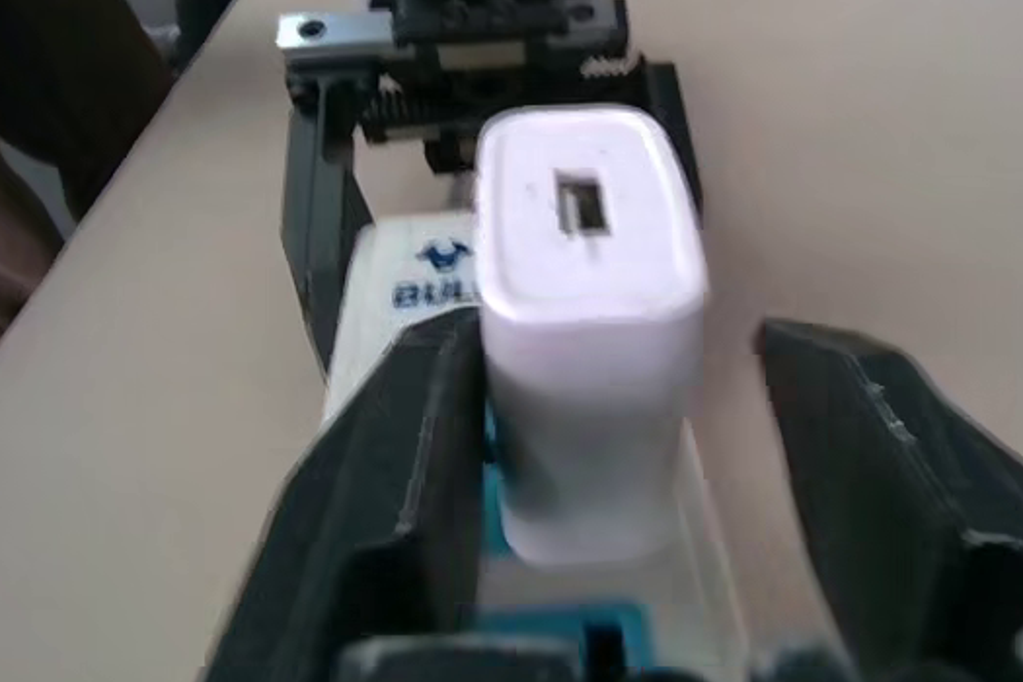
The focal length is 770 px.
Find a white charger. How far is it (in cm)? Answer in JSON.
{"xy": [591, 322], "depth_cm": 7.7}
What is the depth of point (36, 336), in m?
0.202
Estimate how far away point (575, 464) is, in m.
0.094
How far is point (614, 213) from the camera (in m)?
0.091
